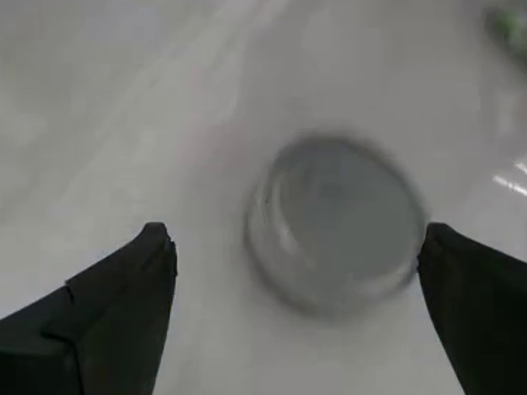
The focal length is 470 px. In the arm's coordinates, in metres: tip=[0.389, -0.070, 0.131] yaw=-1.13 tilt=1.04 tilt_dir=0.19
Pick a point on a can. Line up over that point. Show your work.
Can: pixel (334, 222)
Where the gripper would land: (169, 367)
Error right in the image ≈ 0.083 m
Error up in the image ≈ 0.082 m
Image right, in the arm's axes = (cos(yaw), sin(yaw)) = (cos(-1.13), sin(-1.13)) = (0.427, -0.904)
Image up, in the arm's axes = (-sin(yaw), cos(yaw)) = (0.904, 0.427)
Move = error right × image right + error up × image up = 0.083 × (0.427, -0.904) + 0.082 × (0.904, 0.427) = (0.110, -0.040) m
Target = tip + move = (0.389, -0.070) + (0.110, -0.040) = (0.499, -0.110) m
Length of the move = √(0.110² + (-0.040)²) = 0.117 m
Lined up before the move (within 0.02 m)? 0.117 ≥ 0.02, so no
